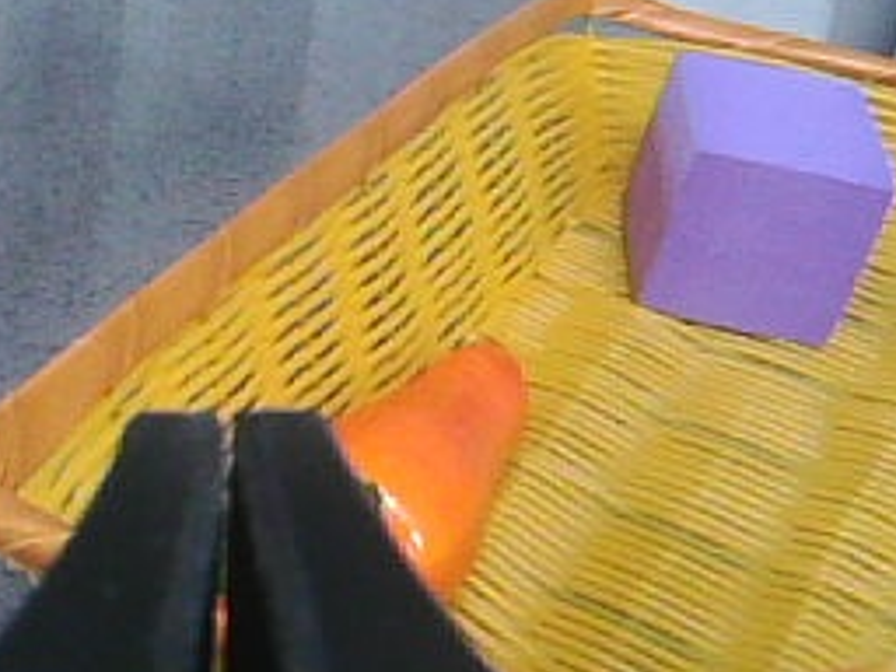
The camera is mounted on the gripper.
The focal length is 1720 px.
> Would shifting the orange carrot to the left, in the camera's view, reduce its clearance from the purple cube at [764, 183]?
No
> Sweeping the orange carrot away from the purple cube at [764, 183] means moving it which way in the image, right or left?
Left
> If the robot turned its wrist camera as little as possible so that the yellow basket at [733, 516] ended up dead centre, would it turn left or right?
Right
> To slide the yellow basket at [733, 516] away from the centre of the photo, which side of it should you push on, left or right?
Left
